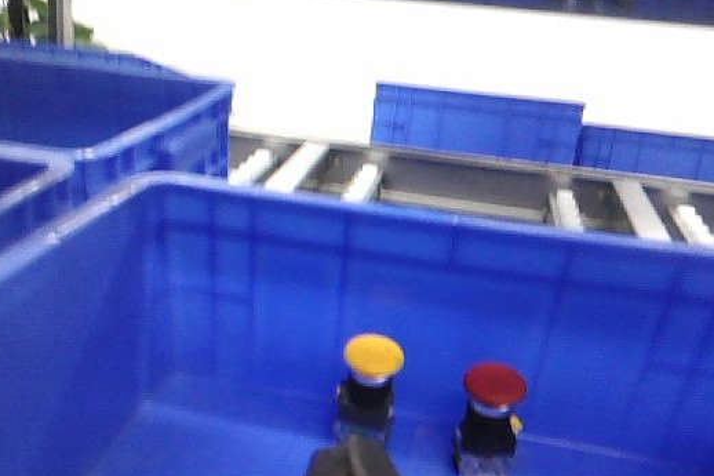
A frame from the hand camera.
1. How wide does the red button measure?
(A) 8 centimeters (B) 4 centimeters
(B)
